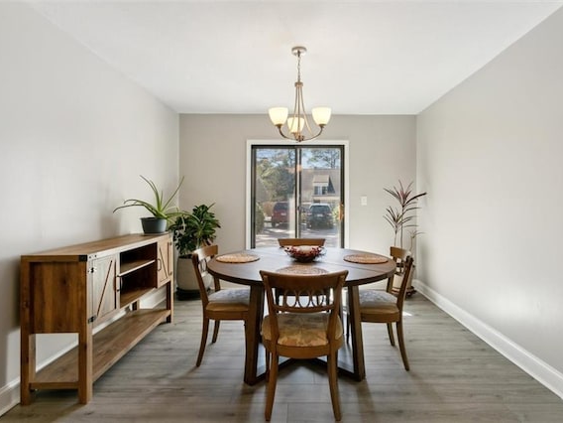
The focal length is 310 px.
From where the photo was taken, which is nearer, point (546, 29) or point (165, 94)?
point (546, 29)

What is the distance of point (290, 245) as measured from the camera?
3.32 m

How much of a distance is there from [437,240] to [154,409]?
3378 mm

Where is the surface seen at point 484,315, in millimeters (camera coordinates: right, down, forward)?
(1839, 939, 2843)

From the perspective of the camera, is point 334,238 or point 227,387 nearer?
point 227,387

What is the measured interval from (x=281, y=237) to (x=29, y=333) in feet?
10.2

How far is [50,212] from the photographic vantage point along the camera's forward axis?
2163mm

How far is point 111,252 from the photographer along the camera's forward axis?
2.12 meters

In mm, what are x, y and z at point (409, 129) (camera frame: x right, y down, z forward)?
(1811, -1156, 4414)

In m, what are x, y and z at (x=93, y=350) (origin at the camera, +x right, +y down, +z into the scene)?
(-1.40, 1.03, 2.31)

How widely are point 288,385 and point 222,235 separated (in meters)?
2.65

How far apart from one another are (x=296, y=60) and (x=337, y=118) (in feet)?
5.92

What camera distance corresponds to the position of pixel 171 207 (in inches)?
165

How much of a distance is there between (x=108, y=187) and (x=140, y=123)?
925 millimetres

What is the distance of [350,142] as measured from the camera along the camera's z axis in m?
4.41

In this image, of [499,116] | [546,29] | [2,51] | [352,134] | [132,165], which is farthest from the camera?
[352,134]

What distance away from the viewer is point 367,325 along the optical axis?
10.4ft

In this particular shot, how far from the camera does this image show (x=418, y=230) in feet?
14.1

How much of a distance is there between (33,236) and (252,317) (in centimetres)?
153

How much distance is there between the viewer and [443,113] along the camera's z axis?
3.64 meters

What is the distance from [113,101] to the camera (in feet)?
9.58

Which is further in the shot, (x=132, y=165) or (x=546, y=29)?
(x=132, y=165)

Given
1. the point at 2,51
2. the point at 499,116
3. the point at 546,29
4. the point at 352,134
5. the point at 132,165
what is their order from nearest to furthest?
the point at 2,51 < the point at 546,29 < the point at 499,116 < the point at 132,165 < the point at 352,134
